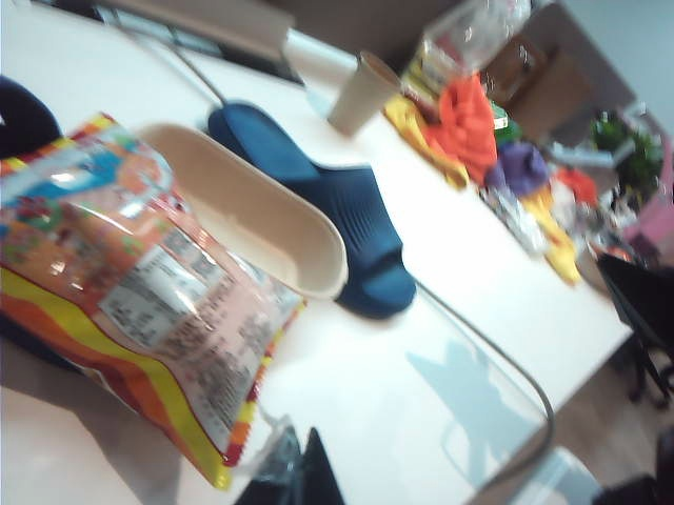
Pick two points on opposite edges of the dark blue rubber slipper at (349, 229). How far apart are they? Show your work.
Real span ~ 26.2 cm
Opposite edges: (257, 108), (408, 305)
Apparent span = sqrt((408 - 257)**2 + (305 - 108)**2) = 248 px
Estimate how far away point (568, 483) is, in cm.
48.6
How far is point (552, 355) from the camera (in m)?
0.652
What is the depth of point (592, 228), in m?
1.180
